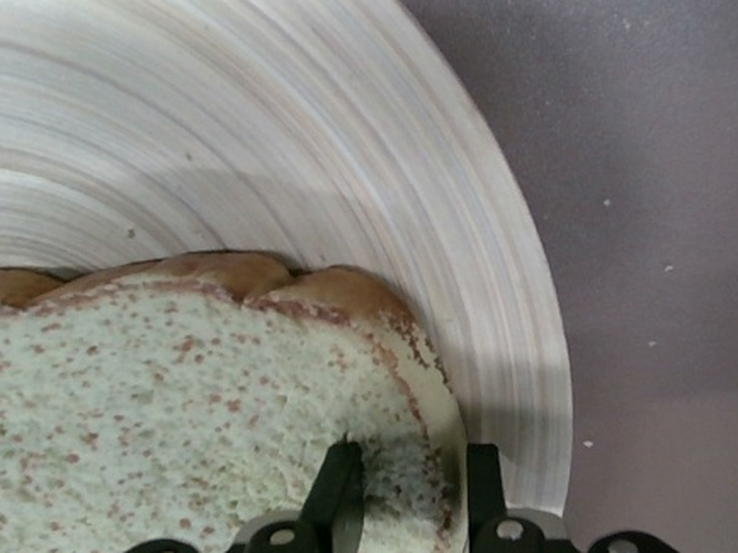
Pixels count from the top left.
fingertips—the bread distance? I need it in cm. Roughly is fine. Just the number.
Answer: 8
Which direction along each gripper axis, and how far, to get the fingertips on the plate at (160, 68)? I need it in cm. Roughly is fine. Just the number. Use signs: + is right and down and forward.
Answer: -6, -10, -1
